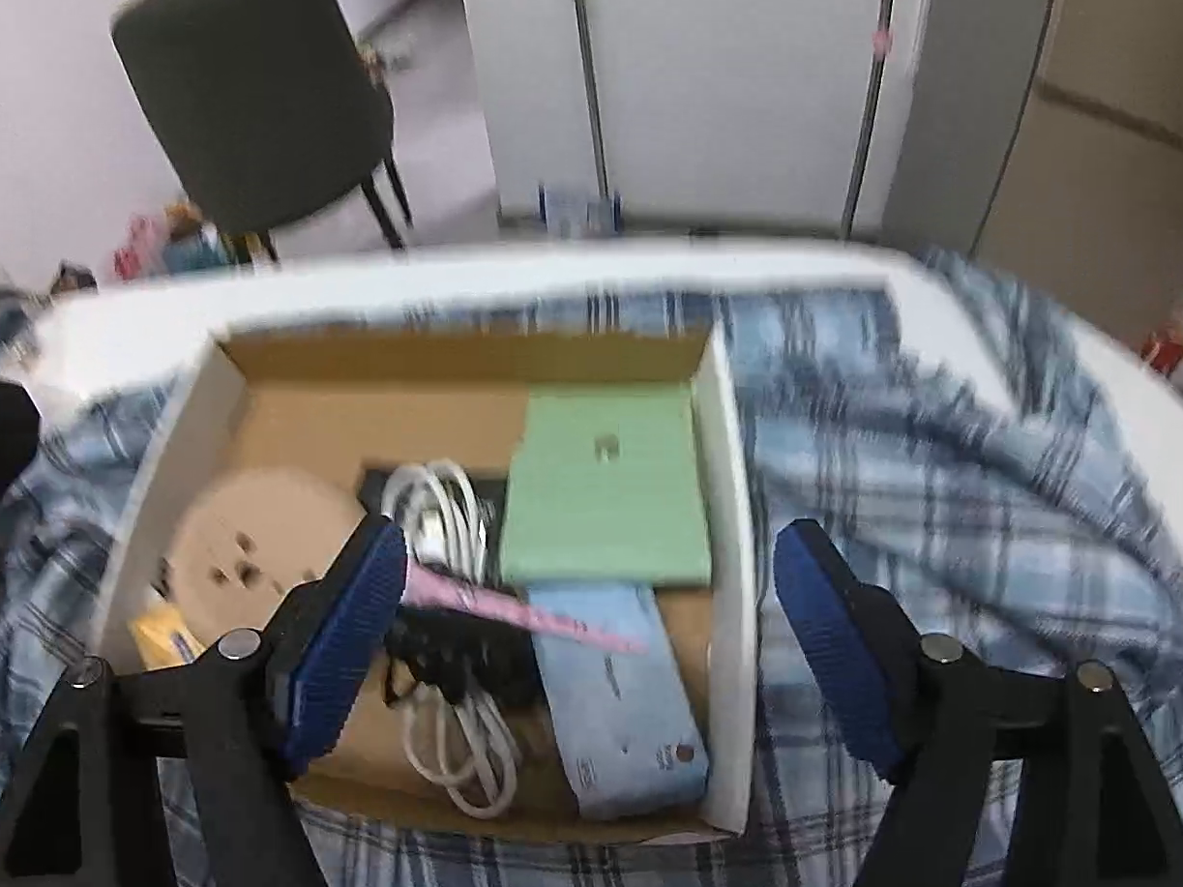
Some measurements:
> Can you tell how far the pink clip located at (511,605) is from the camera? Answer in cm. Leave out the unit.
16.9
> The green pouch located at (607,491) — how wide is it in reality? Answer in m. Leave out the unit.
0.071
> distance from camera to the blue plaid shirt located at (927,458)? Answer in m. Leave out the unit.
0.209
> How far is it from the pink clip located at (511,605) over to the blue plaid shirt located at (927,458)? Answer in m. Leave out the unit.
0.168
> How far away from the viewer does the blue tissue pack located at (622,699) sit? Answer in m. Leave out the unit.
0.158
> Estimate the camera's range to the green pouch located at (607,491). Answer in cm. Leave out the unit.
21.2
